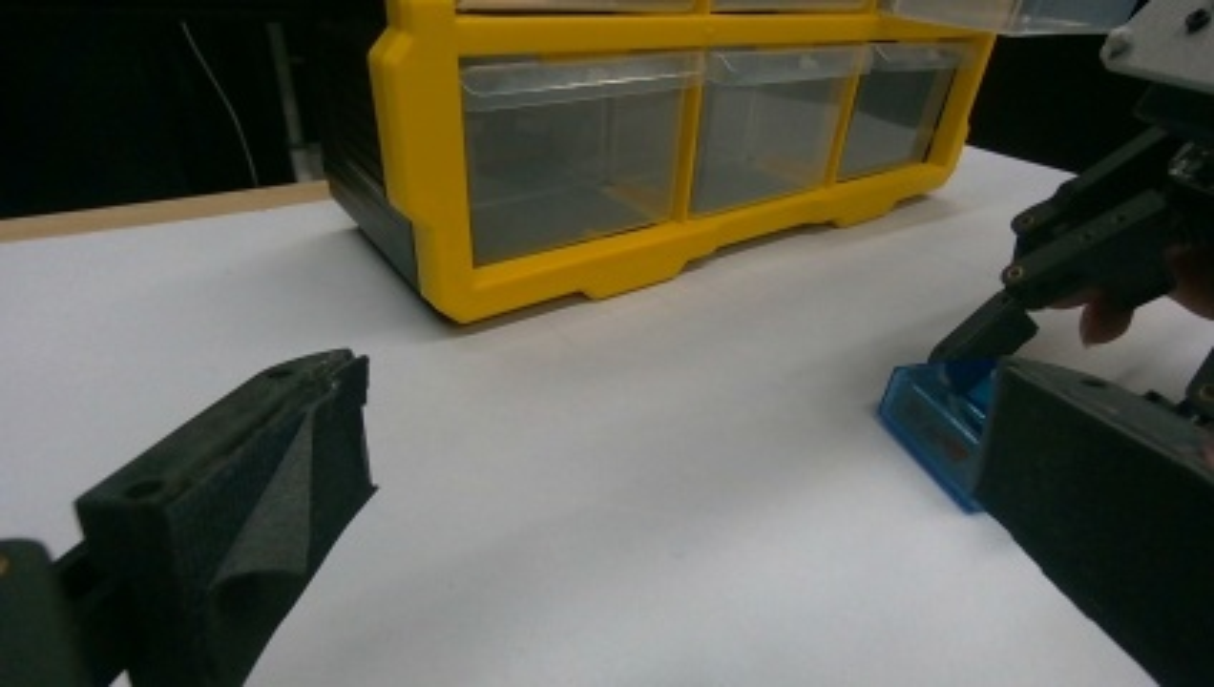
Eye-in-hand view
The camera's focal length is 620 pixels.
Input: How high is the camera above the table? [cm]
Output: ~14.1 centimetres.
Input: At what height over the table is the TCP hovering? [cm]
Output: ~7.5 centimetres.
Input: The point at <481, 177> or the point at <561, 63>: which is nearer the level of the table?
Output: The point at <481, 177>.
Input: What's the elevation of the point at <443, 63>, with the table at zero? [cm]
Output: ~10.9 centimetres.
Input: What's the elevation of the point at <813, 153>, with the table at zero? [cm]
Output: ~5.1 centimetres.
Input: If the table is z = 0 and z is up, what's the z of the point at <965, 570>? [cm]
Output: ~0.0 centimetres.
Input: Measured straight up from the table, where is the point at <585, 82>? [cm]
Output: ~10.0 centimetres.
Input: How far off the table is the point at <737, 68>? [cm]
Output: ~10.2 centimetres.
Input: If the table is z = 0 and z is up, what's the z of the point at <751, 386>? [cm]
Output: ~0.0 centimetres.
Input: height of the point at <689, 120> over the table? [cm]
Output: ~7.9 centimetres.
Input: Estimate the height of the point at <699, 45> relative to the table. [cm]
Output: ~11.2 centimetres.
